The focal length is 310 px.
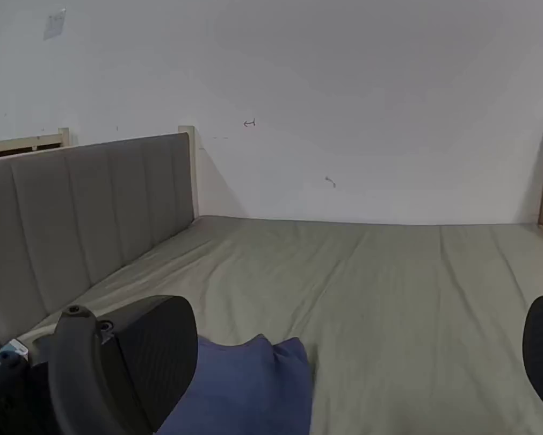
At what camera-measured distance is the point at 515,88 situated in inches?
32.60

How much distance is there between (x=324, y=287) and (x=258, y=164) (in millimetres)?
649

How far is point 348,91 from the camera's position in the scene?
3.435 feet

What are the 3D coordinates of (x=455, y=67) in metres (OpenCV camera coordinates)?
(0.668, -0.551, 0.886)

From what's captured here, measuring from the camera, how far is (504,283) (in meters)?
0.629

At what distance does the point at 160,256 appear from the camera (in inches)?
37.94

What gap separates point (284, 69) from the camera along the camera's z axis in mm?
1091

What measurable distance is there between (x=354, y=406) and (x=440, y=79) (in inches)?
42.42

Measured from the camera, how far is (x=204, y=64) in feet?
3.873

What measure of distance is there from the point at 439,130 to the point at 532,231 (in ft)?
1.866

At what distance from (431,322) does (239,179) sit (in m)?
0.936

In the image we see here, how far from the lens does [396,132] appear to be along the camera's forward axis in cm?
104.1

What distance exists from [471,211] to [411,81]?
58.2cm

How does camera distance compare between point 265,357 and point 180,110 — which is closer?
point 265,357

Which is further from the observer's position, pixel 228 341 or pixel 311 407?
pixel 228 341

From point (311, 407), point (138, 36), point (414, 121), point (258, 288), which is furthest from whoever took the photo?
point (138, 36)

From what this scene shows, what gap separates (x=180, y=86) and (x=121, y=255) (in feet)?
2.500

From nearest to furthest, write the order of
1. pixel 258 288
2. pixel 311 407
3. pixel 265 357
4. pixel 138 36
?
1. pixel 311 407
2. pixel 265 357
3. pixel 258 288
4. pixel 138 36

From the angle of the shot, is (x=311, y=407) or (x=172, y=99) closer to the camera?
(x=311, y=407)

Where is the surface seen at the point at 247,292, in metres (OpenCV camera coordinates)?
(-0.065, 0.185, 0.759)

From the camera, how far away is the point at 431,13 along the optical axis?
0.845 metres

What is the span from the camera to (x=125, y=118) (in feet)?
4.500

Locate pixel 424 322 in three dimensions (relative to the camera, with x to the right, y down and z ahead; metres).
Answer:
(0.302, 0.235, 0.568)
